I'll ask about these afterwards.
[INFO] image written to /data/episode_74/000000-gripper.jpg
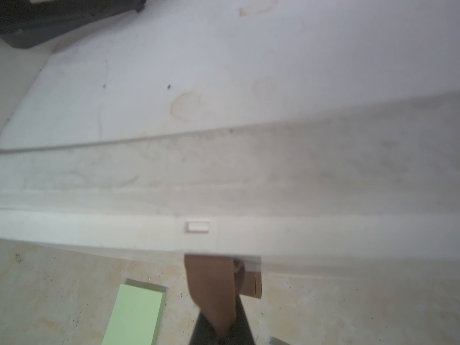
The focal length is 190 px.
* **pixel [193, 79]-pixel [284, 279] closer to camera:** pixel [193, 79]
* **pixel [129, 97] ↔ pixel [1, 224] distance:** 64 millimetres
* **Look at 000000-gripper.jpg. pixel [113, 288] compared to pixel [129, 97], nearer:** pixel [129, 97]
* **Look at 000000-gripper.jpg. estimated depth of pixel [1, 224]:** 67 millimetres
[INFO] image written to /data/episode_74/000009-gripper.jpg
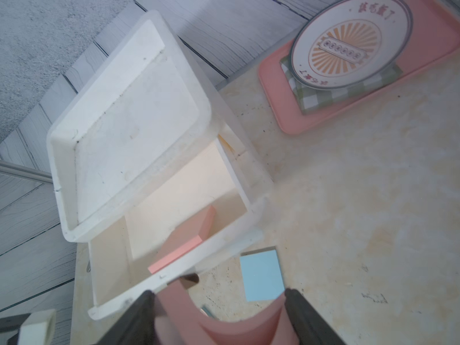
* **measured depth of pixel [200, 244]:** 186 millimetres
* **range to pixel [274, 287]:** 341 millimetres
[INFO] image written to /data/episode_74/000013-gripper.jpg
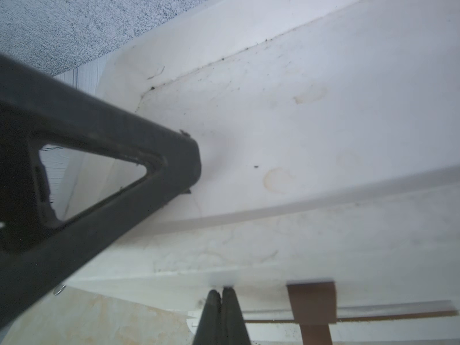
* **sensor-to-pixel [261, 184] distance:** 90 millimetres
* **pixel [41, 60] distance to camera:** 407 millimetres
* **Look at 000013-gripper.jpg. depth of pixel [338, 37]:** 120 millimetres
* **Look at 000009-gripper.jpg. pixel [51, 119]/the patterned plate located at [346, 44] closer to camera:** the patterned plate located at [346, 44]
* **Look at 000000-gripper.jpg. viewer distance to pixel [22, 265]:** 358 millimetres
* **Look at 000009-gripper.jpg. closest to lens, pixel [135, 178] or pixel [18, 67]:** pixel [135, 178]
